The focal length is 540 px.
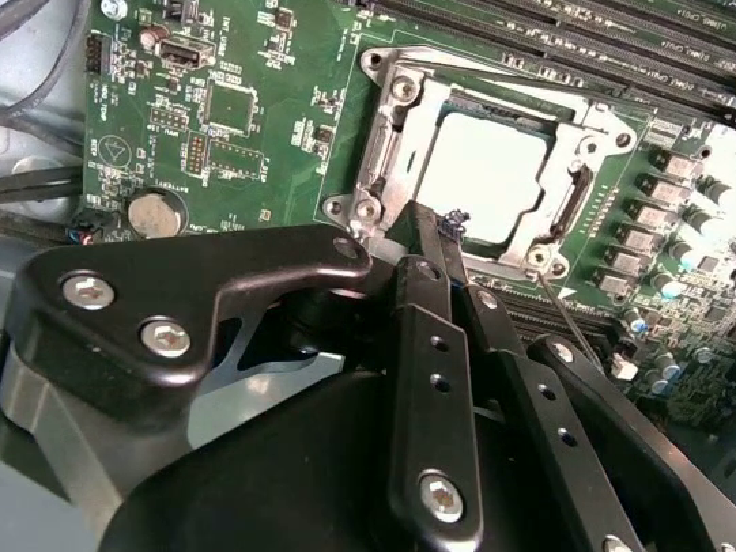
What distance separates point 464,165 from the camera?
0.190m

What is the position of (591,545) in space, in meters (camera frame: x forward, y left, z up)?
(0.064, -0.027, -0.033)

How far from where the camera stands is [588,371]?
11.2 cm

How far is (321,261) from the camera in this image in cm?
10.7

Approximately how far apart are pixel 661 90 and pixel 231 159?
0.155 metres

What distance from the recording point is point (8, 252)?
235mm

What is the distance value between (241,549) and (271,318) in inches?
2.09

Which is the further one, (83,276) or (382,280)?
(382,280)

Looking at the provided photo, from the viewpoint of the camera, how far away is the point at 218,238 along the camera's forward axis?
0.098m

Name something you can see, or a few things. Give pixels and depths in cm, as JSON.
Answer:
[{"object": "green motherboard", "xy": [225, 106], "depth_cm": 19.3}, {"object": "cpu cover", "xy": [393, 147], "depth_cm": 19.0}]

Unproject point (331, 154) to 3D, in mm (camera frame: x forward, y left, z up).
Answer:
(199, 14, 45)

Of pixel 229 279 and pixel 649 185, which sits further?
pixel 649 185

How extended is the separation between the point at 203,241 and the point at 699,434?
26.2cm

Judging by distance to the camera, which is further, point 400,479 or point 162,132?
point 162,132

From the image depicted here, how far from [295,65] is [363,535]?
0.161 meters

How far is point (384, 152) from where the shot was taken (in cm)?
19.2

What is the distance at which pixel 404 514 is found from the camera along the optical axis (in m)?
0.060

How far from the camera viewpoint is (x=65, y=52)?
0.199m
